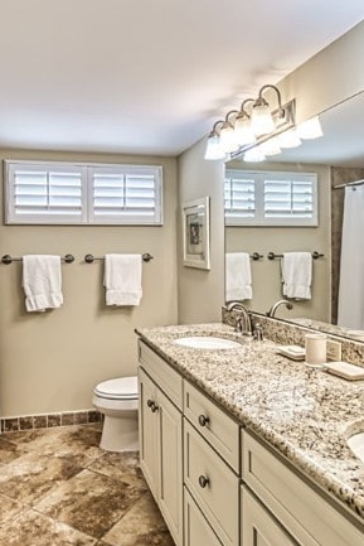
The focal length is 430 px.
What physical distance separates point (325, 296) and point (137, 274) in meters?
1.74

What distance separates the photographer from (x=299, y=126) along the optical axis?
6.73 feet

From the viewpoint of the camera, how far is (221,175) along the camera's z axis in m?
2.73

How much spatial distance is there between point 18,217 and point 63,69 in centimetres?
147

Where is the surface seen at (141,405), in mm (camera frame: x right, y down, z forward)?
(-230, 746, 2364)

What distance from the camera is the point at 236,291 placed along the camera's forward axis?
2.56 m

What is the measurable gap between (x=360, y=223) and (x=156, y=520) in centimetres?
166

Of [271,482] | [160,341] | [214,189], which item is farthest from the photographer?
[214,189]

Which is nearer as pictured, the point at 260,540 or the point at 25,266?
the point at 260,540

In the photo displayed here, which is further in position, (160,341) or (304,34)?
(160,341)

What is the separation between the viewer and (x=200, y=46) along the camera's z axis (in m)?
1.79

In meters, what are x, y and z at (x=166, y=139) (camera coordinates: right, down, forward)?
(-0.11, -0.93, 3.06)

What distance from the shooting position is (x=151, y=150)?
3.37 meters

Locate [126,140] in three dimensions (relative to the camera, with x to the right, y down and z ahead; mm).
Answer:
(-399, -926, 3062)

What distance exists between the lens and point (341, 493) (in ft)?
2.41

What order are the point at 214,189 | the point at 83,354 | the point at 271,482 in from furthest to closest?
1. the point at 83,354
2. the point at 214,189
3. the point at 271,482

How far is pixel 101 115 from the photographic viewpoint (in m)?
2.53

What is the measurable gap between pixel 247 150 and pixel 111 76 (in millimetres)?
840

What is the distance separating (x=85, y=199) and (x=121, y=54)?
1597mm

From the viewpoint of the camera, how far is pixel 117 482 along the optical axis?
240 centimetres

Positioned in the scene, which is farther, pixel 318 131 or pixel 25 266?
pixel 25 266

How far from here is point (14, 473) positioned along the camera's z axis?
8.15 ft

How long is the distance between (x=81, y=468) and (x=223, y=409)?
5.57 feet
